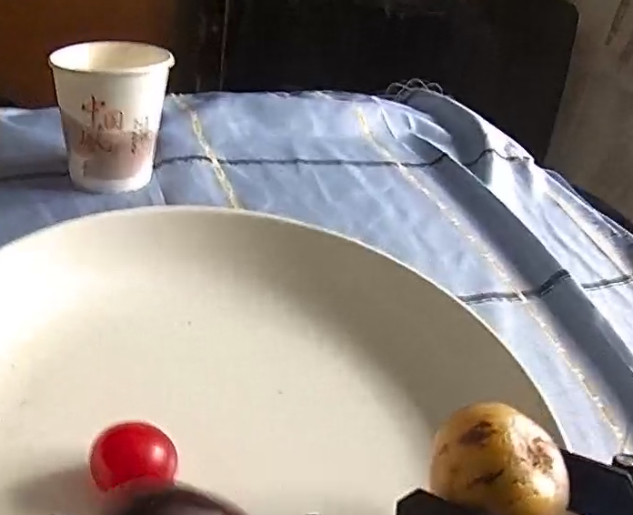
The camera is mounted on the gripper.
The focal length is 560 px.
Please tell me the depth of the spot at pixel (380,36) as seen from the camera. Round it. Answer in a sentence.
The depth is 119cm.
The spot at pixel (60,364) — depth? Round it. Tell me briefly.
Around 20cm.
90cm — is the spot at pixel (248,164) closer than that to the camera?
yes
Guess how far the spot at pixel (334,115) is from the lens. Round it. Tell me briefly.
Maybe 50cm.
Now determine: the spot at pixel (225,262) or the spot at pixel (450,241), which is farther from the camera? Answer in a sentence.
The spot at pixel (450,241) sits farther back.
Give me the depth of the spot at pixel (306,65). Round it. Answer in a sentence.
Its depth is about 115cm.
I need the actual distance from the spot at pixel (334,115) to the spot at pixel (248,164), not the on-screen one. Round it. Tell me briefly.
Roughly 14cm in a straight line.
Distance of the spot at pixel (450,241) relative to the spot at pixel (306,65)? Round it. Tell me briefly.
Estimated: 88cm.
